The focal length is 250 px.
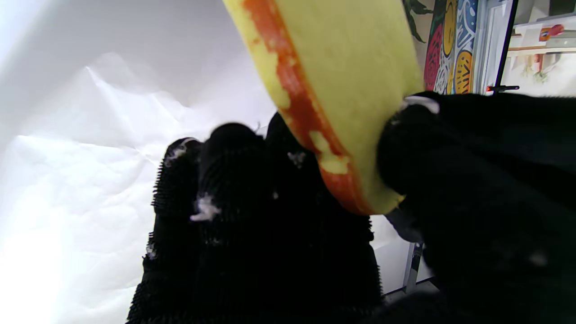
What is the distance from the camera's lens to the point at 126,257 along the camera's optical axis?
626 millimetres

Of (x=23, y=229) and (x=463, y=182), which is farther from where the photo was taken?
(x=23, y=229)

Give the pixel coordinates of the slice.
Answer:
(341, 76)

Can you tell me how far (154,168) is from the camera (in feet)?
1.954

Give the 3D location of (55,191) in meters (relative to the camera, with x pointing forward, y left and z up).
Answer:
(0.546, 0.509, -0.059)

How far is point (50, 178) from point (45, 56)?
0.859 feet

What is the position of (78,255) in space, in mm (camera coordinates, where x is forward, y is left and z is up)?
(588, 491, -221)

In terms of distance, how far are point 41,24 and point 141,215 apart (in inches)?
18.12

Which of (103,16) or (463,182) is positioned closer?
(463,182)

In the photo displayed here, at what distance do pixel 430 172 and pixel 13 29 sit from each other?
30.33 inches

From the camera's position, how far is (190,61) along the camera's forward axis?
0.586 metres

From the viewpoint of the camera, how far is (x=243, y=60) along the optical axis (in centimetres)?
62.3

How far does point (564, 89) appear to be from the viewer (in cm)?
239.8

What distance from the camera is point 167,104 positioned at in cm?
57.8

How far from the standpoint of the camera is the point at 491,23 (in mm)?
990

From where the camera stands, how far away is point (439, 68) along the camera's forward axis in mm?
947

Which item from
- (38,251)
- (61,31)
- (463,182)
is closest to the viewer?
(463,182)

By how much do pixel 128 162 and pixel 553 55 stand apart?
3.488m
